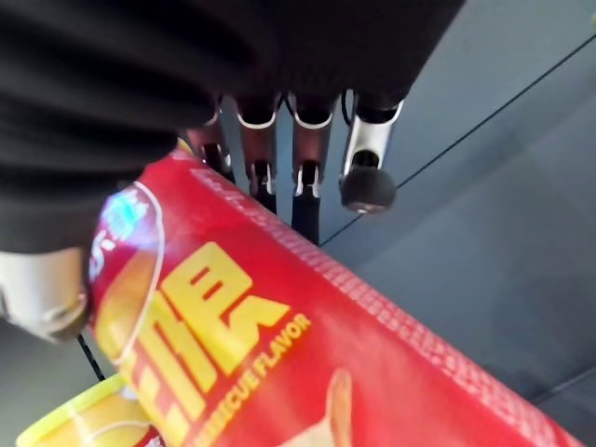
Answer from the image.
The spot at [126, 231] from the spot at [508, 286], distance? Report lengths in meters. Answer in JSON. Answer: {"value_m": 0.421}
Which one's further back, the spot at [440, 151] or the spot at [182, 76]? Answer in JSON. Answer: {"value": "spot at [440, 151]"}
i need the depth for the spot at [585, 279]
Report lengths in meters. Answer in JSON. Answer: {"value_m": 0.333}
Depth to the spot at [412, 305], please. Report lengths in meters. Answer in JSON. Answer: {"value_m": 0.390}
Out of the spot at [126, 231] and the spot at [508, 286], which is closer in? Answer in JSON. Answer: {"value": "spot at [126, 231]"}
So how far away from us is the spot at [470, 42] in this picture? Report lengths in meters. Answer in JSON. Answer: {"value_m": 0.358}
